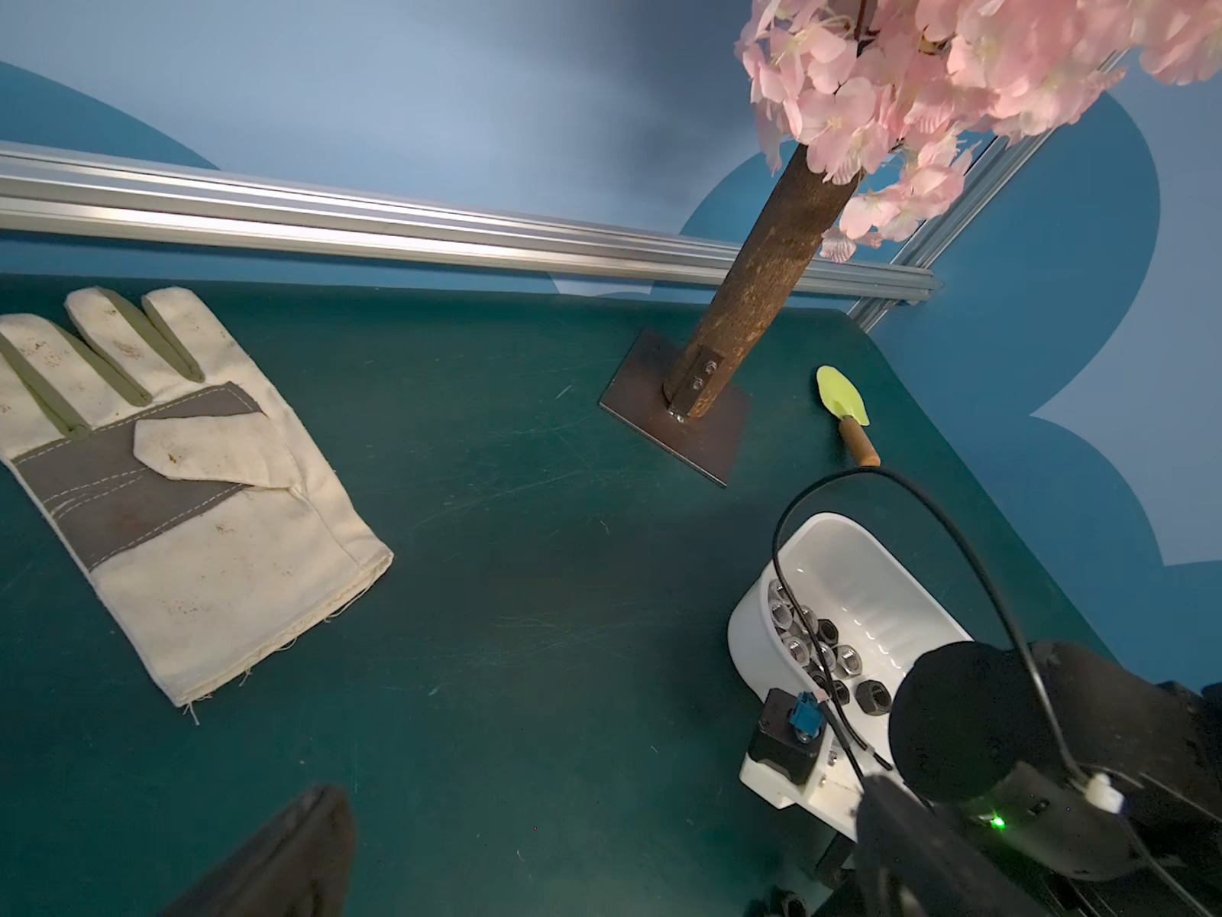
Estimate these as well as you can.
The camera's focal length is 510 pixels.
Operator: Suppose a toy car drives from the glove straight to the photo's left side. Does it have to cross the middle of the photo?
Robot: no
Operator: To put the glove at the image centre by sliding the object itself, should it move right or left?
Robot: right
